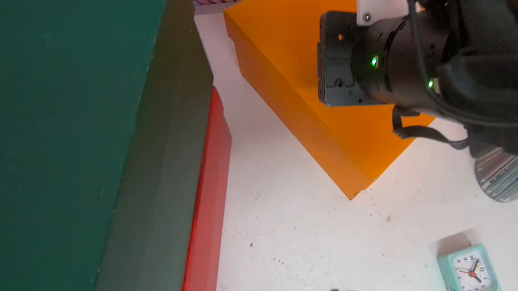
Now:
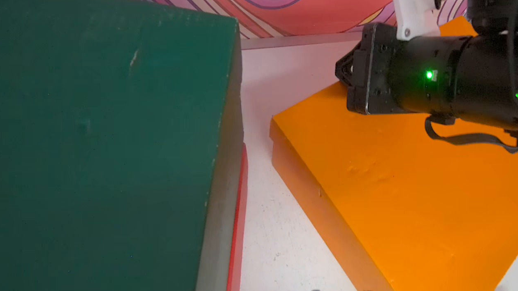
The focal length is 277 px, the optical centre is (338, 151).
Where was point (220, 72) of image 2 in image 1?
[159, 0]
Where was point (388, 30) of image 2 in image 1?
moved
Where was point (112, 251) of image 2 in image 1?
[65, 128]
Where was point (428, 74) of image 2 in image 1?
moved
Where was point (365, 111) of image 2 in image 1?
moved
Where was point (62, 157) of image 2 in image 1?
[27, 62]
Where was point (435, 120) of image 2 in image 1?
moved
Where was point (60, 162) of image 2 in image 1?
[26, 66]
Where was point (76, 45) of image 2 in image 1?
out of view
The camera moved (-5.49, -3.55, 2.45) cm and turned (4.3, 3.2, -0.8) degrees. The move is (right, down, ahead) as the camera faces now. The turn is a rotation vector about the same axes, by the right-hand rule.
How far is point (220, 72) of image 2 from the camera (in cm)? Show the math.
Match in image 1: (159, 0)
Lens distortion: small, but non-square pixels can throw off triangulation
Depth by eye ≈ 13.8 cm
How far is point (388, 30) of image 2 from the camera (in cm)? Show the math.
Match in image 1: it moved, so can't triangulate
Depth by eye ≈ 21.3 cm
